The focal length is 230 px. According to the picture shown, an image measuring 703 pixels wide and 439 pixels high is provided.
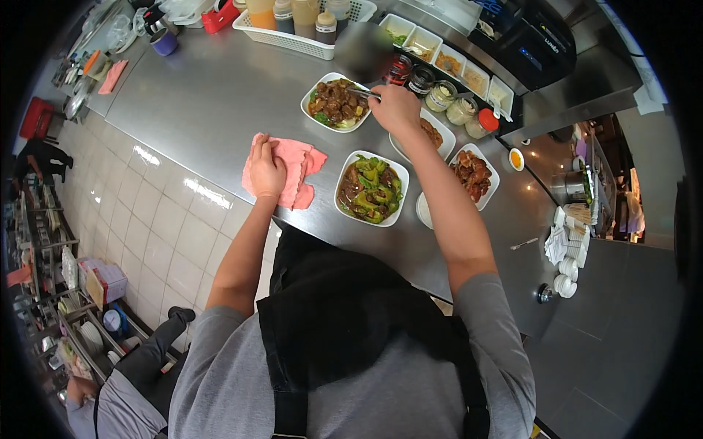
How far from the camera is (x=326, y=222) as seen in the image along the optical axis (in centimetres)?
51.4

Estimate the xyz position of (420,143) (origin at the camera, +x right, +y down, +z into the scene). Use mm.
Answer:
(115, -140, 324)

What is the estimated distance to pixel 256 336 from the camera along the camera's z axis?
0.632 ft

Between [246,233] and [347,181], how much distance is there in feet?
0.775

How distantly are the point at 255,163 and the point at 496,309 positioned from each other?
50.3cm

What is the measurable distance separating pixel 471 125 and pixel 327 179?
43.3cm

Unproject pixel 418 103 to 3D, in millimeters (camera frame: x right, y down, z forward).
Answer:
(124, -227, 336)

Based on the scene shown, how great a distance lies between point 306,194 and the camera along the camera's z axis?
50.2 cm

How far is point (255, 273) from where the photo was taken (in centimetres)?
36.8

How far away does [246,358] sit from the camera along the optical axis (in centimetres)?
17.0

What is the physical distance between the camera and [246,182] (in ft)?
1.547

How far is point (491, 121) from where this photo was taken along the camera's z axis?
1.471 ft

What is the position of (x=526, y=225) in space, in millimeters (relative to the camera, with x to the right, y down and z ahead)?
(642, -25, 621)

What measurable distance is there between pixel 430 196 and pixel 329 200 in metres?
0.246

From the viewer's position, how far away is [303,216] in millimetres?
508

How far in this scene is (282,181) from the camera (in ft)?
1.533
